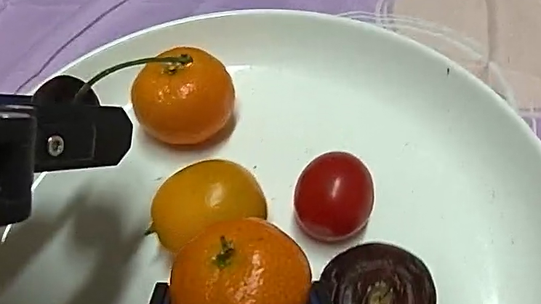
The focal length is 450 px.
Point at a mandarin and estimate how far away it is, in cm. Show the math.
Location: (239, 280)
Opposite edges: (169, 288), (310, 288)
Span in pixels = 310 − 169 = 141 px
Actual span ≈ 3.5 cm
Depth = focal length × actual span ÷ span in pixels = 450 × 3.5 ÷ 141 = 11.2 cm
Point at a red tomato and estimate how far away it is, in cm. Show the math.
Location: (336, 188)
Opposite edges: (333, 152), (333, 241)
Span in pixels = 241 − 152 = 89 px
Actual span ≈ 3.1 cm
Depth = focal length × actual span ÷ span in pixels = 450 × 3.1 ÷ 89 = 15.7 cm
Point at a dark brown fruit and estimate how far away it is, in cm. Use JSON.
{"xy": [380, 286], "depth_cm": 13.3}
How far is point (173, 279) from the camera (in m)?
0.113
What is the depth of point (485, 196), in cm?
16.0
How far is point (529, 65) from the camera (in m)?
0.216
